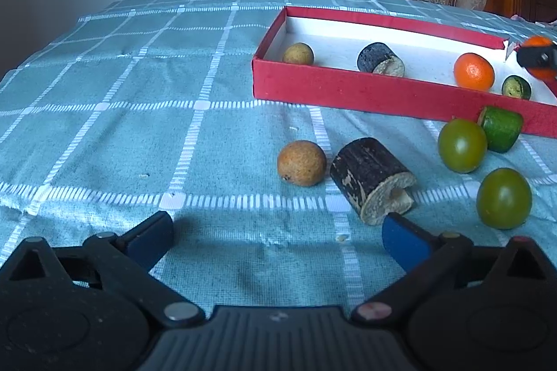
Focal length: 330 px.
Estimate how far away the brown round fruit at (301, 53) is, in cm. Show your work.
Physical span ≈ 2.6 cm
Opposite edges: (284, 52), (313, 54)
Span in pixels = √((313 - 284)² + (54 - 52)²) = 29 px
Depth = focal length × physical span / span in pixels = 330 × 2.6 / 29 = 29.6 cm
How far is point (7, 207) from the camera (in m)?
0.153
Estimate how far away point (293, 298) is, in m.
0.128
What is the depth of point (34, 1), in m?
0.655
